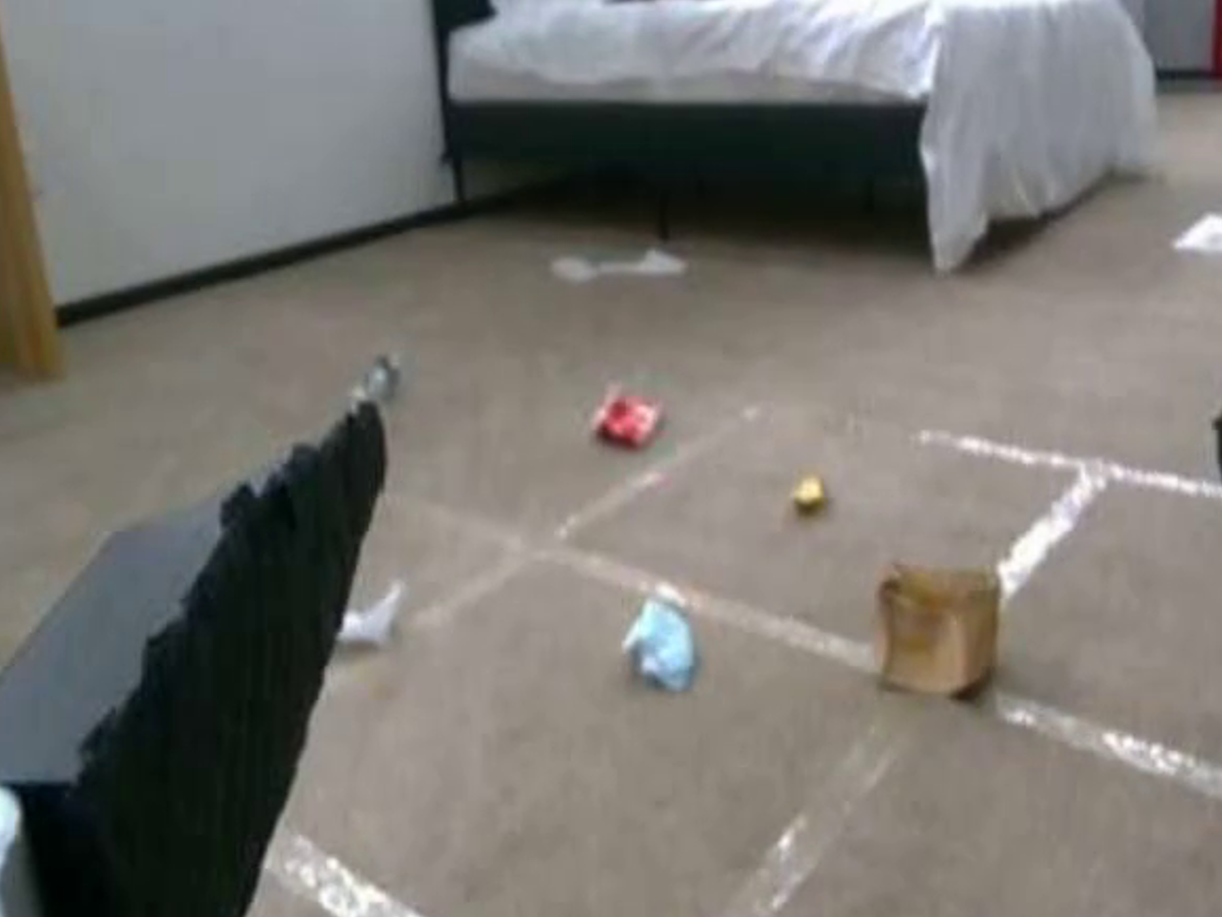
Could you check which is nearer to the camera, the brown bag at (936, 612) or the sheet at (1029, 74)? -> the brown bag
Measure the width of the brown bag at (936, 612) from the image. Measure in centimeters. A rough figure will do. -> ~13 cm
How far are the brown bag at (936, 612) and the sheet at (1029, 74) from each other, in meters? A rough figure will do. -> ~2.11 m
